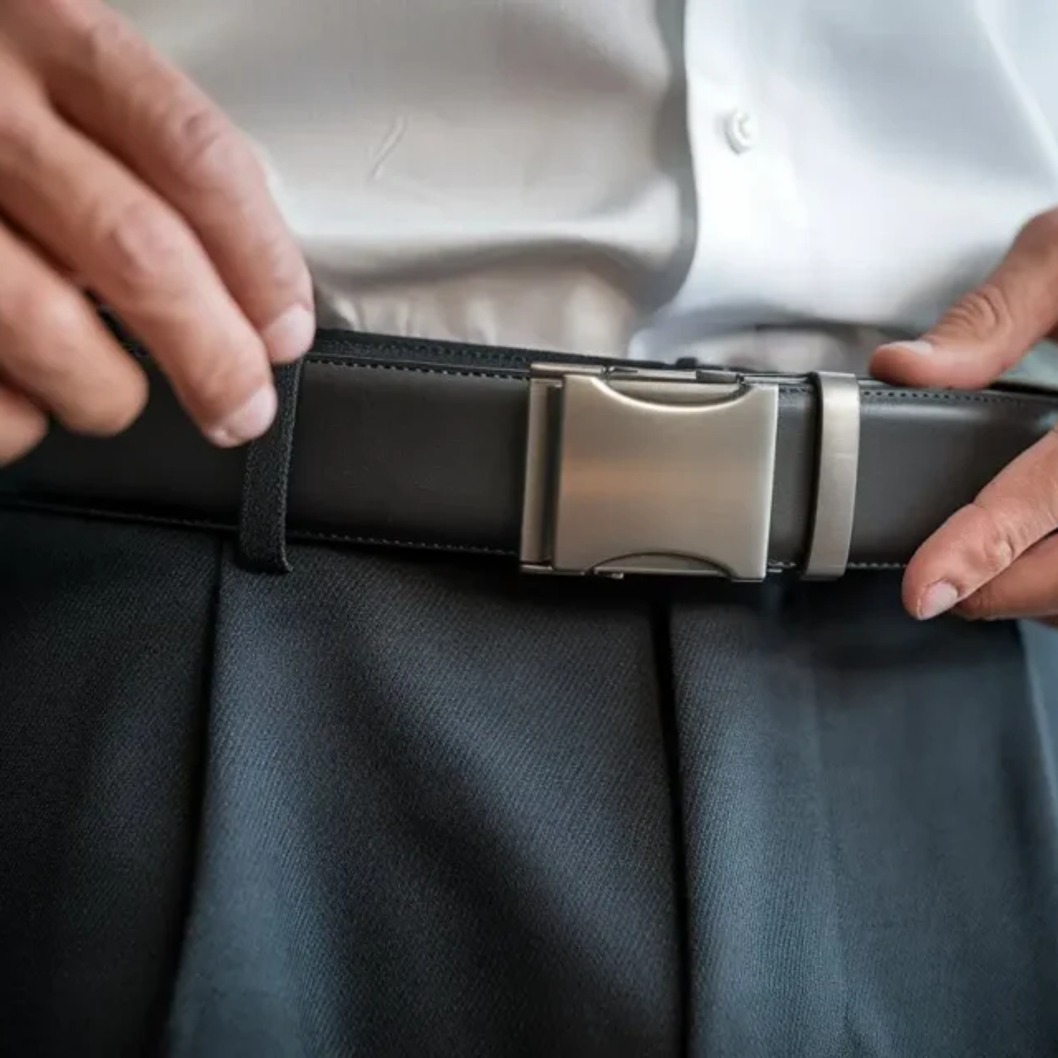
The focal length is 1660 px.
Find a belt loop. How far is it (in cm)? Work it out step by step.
Pixel: (270, 483)
Opposite edges: (258, 571), (290, 364)
Span in the image = sqrt((290 - 258)^2 + (571 - 364)^2) = 209 px
True span: about 3.8 cm
Depth = focal length * true span / span in the image = 1660 * 3.8 / 209 = 30.2 cm
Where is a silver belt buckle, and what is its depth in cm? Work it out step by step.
Pixel: (648, 473)
Opposite edges: (528, 470), (774, 476)
Span in the image = sqrt((774 - 528)^2 + (476 - 470)^2) = 246 px
True span: about 4.5 cm
Depth = focal length * true span / span in the image = 1660 * 4.5 / 246 = 30.4 cm
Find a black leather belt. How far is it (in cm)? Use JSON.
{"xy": [549, 460], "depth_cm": 30.2}
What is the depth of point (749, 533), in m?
0.305
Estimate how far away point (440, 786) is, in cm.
30.9
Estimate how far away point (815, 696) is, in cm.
34.5
